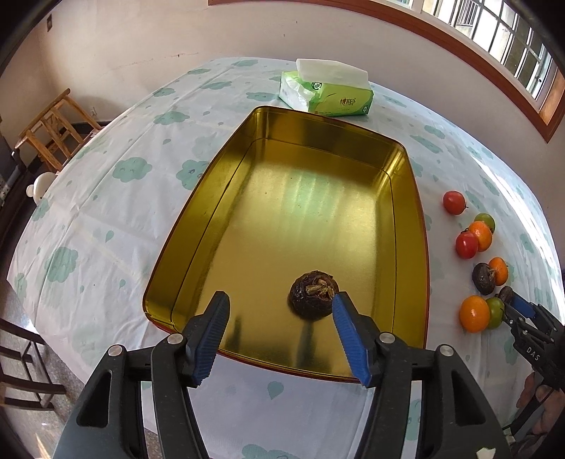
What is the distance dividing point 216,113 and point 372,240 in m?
0.285

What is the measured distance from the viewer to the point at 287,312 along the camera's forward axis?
156 millimetres

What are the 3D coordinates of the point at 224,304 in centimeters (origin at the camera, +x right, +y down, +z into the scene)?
(-2.8, 3.2, 10.2)

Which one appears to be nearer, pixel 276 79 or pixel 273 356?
pixel 273 356

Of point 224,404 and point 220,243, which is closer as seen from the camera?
point 224,404

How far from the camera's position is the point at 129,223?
0.595 feet

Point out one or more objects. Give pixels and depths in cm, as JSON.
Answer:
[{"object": "tin", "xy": [197, 226], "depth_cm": 16.3}]

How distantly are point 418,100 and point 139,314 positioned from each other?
3.108 feet

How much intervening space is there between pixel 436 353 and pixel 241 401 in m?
0.128

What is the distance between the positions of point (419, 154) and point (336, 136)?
17.5cm

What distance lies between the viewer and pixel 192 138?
24.9 cm

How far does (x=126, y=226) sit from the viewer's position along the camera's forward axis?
18.0 centimetres

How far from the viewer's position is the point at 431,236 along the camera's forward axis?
0.205 meters

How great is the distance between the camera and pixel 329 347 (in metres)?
0.146

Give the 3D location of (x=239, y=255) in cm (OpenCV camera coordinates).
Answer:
(-3.4, 1.2, 17.6)

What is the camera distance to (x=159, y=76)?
768 millimetres

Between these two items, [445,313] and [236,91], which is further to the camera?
[236,91]

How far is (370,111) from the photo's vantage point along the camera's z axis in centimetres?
33.4
